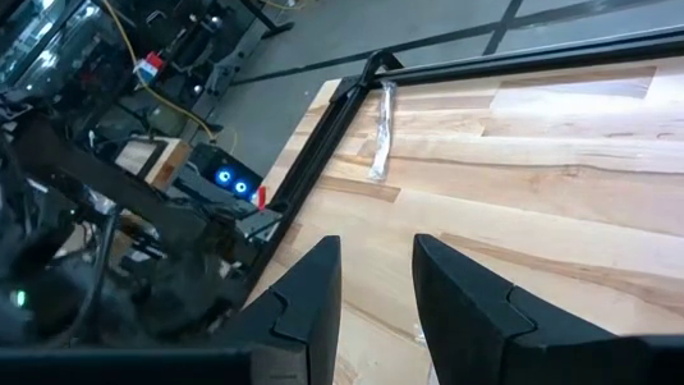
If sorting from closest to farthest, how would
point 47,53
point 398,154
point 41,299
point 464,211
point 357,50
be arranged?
point 41,299
point 464,211
point 398,154
point 357,50
point 47,53

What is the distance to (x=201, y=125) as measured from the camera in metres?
4.53

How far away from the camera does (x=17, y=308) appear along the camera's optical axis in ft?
0.86

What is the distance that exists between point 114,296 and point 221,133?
4078 millimetres

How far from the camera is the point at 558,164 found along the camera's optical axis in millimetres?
417

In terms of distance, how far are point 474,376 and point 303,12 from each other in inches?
192.43

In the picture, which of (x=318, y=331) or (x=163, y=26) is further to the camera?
(x=163, y=26)

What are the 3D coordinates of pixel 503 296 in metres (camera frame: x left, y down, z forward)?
(-0.027, 0.018, 0.071)

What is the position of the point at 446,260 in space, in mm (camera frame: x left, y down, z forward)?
(-22, 14, 88)

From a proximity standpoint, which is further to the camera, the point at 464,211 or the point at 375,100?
the point at 375,100

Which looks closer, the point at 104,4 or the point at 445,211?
the point at 445,211

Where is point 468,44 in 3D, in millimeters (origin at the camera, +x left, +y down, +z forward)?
(-657, -770, 2139)

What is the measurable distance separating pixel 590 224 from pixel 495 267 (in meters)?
0.09

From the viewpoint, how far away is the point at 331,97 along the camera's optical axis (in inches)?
32.07

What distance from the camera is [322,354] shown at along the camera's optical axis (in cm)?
7.2

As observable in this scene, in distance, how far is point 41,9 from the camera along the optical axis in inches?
137.51

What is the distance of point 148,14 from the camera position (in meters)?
3.82

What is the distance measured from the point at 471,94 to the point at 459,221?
0.657 feet

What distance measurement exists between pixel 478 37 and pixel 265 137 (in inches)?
73.09

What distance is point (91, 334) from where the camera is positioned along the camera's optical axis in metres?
0.31

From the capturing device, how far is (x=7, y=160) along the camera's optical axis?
0.39 metres

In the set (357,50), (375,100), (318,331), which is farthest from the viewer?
(357,50)

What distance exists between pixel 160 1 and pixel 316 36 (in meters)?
1.50
